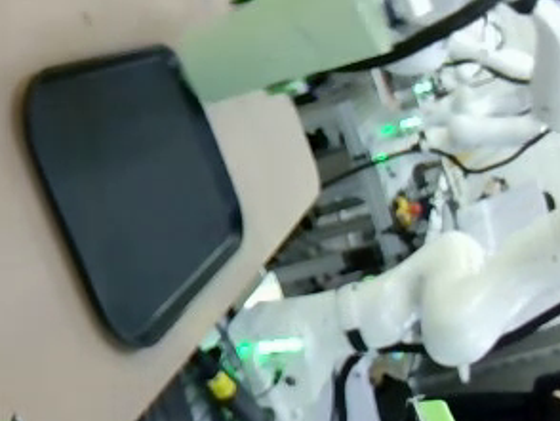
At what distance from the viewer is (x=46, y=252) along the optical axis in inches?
20.63

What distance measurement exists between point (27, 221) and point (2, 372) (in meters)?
0.124

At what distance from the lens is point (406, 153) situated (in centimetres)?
246.6

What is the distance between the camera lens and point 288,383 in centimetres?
112.1

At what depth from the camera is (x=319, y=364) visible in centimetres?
112.7

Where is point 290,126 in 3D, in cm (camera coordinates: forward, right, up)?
(118.7, 2.0, 14.3)

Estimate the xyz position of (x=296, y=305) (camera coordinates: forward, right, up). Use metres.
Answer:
(1.153, 0.029, -0.158)

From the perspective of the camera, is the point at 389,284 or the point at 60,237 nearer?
the point at 60,237

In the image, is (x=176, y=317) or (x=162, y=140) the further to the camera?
(x=162, y=140)

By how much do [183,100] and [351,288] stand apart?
1.548 ft

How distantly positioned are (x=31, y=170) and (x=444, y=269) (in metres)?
0.676

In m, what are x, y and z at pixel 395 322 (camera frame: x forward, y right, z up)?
(1.070, 0.183, -0.174)

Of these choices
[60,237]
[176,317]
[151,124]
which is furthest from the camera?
[151,124]

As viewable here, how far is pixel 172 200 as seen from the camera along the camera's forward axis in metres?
0.731

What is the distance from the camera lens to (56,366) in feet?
1.642

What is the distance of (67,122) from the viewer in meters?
0.594

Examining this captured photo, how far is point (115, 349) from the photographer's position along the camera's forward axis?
0.575 metres

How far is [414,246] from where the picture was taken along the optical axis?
8.431 feet

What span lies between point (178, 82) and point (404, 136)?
6.102 ft

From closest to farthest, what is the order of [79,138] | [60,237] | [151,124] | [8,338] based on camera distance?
[8,338], [60,237], [79,138], [151,124]

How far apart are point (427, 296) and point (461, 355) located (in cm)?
10.3

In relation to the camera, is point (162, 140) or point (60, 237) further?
point (162, 140)

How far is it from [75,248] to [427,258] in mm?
656
